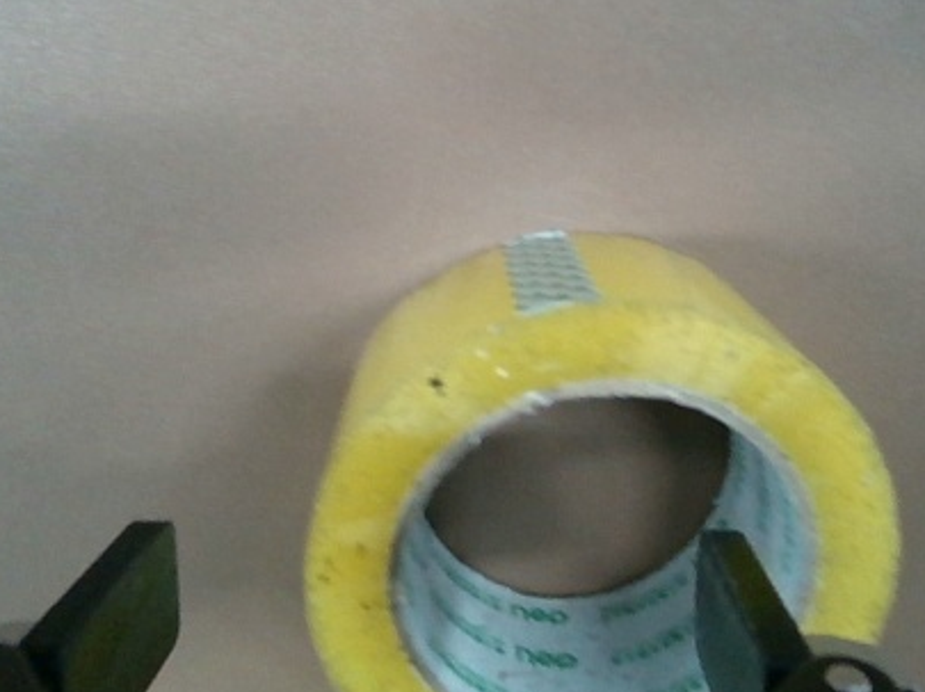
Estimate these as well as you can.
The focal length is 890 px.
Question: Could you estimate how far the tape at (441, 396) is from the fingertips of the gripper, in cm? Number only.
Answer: 4.1

